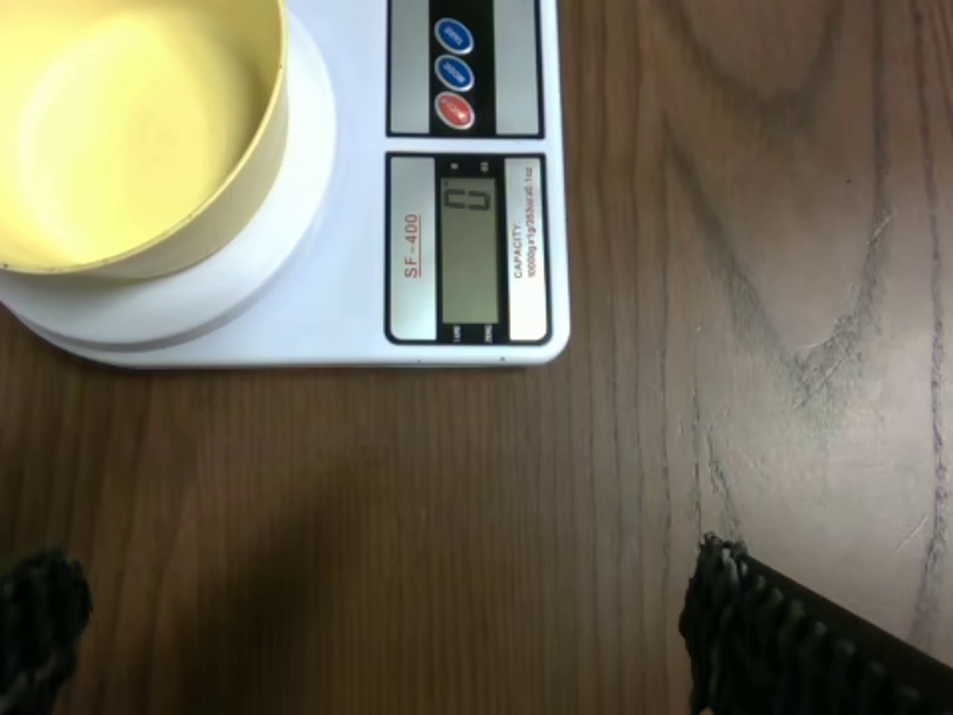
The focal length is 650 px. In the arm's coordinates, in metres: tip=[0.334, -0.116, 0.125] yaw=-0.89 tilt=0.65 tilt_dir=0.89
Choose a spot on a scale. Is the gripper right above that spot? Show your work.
Scale: pixel (392, 267)
Where the gripper would land: (443, 522)
Error right in the picture ≈ -0.015 m
Error up in the picture ≈ 0.084 m
Picture right, in the arm's axes = (cos(yaw), sin(yaw)) = (cos(-0.89), sin(-0.89)) = (0.629, -0.777)
Picture up, in the arm's axes = (-sin(yaw), cos(yaw)) = (0.777, 0.629)
Move = error right · picture right + error up · picture up = -0.015 · (0.629, -0.777) + 0.084 · (0.777, 0.629) = (0.056, 0.064) m
Goal = tip + move = (0.334, -0.116) + (0.056, 0.064) = (0.390, -0.052) m
Distance to move = √(0.056² + 0.064²) = 0.085 m
Lined up (within 0.02 m)? 0.085 ≥ 0.02, so no
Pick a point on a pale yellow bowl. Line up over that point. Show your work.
Pale yellow bowl: pixel (82, 116)
Where the gripper would land: (443, 522)
Error right in the picture ≈ -0.118 m
Error up in the picture ≈ 0.134 m
Picture right, in the arm's axes = (cos(yaw), sin(yaw)) = (cos(-0.89), sin(-0.89)) = (0.629, -0.777)
Picture up, in the arm's axes = (-sin(yaw), cos(yaw)) = (0.777, 0.629)
Move = error right · picture right + error up · picture up = -0.118 · (0.629, -0.777) + 0.134 · (0.777, 0.629) = (0.030, 0.176) m
Goal = tip + move = (0.334, -0.116) + (0.030, 0.176) = (0.364, 0.060) m
Distance to move = √(0.030² + 0.176²) = 0.179 m
Lined up to begin with (within 0.02 m)? 0.179 ≥ 0.02, so no
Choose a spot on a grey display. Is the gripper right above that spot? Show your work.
Grey display: pixel (471, 217)
Where the gripper would land: (443, 522)
Error right in the picture ≈ 0.011 m
Error up in the picture ≈ 0.103 m
Picture right, in the arm's axes = (cos(yaw), sin(yaw)) = (cos(-0.89), sin(-0.89)) = (0.629, -0.777)
Picture up, in the arm's axes = (-sin(yaw), cos(yaw)) = (0.777, 0.629)
Move = error right · picture right + error up · picture up = 0.011 · (0.629, -0.777) + 0.103 · (0.777, 0.629) = (0.087, 0.056) m
Goal = tip + move = (0.334, -0.116) + (0.087, 0.056) = (0.421, -0.060) m
Distance to move = √(0.087² + 0.056²) = 0.103 m
Lined up (within 0.02 m)? 0.103 ≥ 0.02, so no
